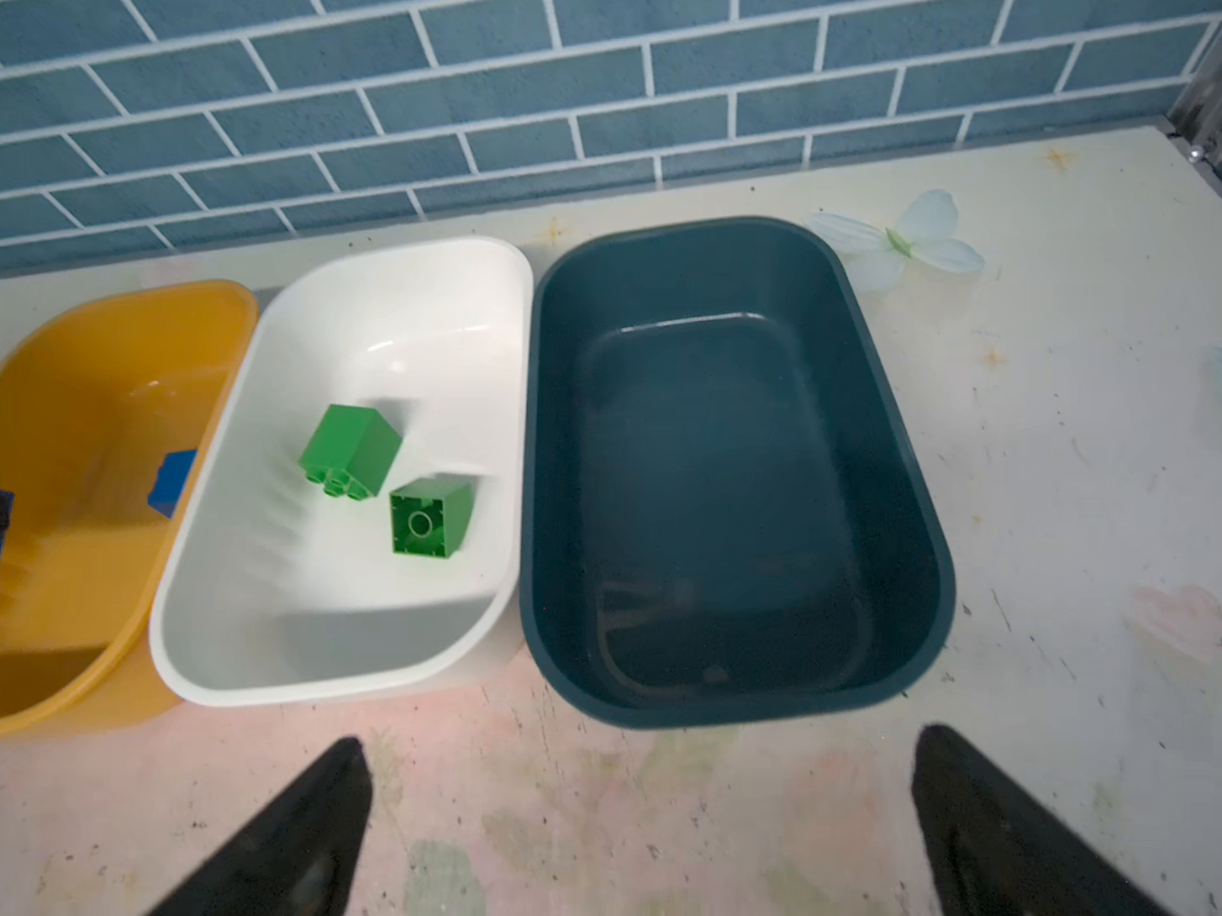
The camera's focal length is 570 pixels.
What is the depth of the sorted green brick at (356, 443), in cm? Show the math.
Physical size ≈ 5.1 cm
Endpoints: (328, 494), (375, 410)
Size in pixels = √((375 − 328)² + (494 − 410)²) = 96 px
Distance from the camera = focal length × physical size ÷ size in pixels = 570 × 5.1 ÷ 96 = 30.3 cm
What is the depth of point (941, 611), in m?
0.205
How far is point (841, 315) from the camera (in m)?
0.289
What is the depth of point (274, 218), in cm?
51.7
